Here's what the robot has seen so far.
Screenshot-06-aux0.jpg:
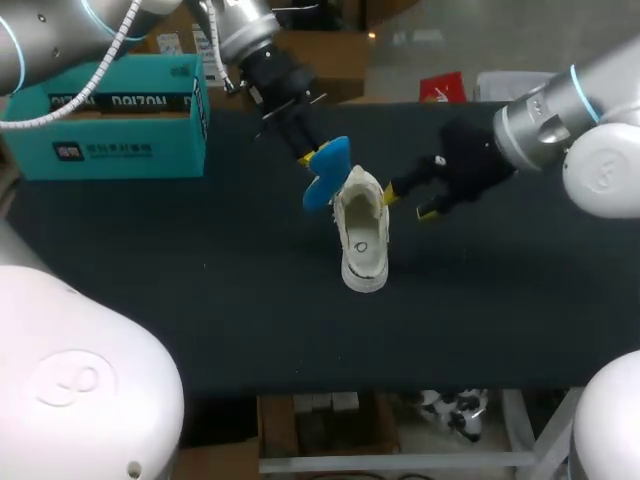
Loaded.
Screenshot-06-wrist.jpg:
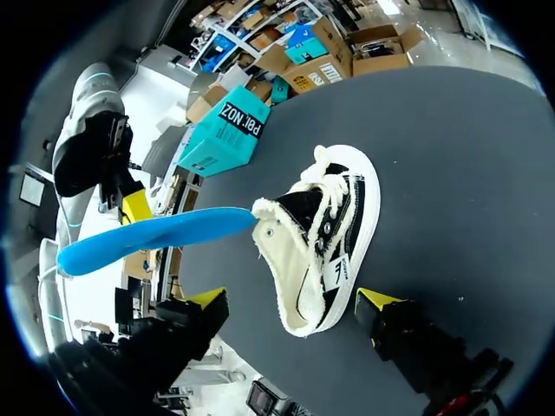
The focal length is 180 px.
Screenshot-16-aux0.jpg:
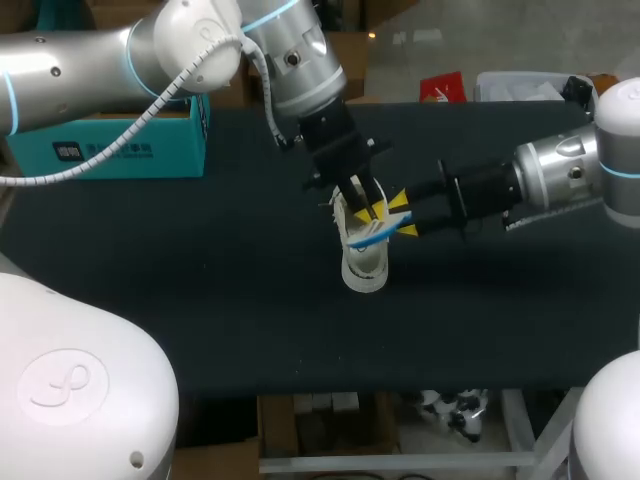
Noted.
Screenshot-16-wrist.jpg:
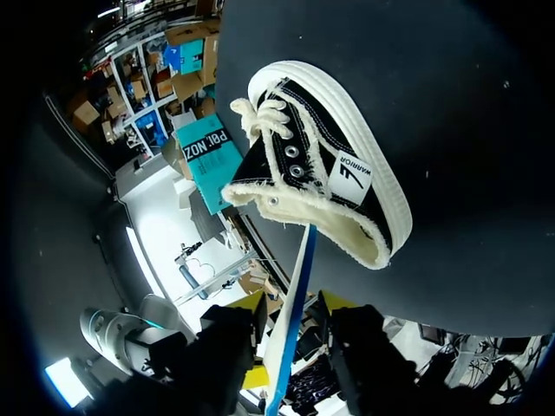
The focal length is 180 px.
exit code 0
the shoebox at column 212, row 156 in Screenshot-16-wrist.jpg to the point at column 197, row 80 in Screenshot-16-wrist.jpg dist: 131.0 cm
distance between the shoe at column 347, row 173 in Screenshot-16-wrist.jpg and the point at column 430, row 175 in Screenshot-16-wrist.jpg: 7.6 cm
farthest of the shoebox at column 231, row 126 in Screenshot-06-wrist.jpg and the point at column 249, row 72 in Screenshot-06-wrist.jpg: the point at column 249, row 72 in Screenshot-06-wrist.jpg
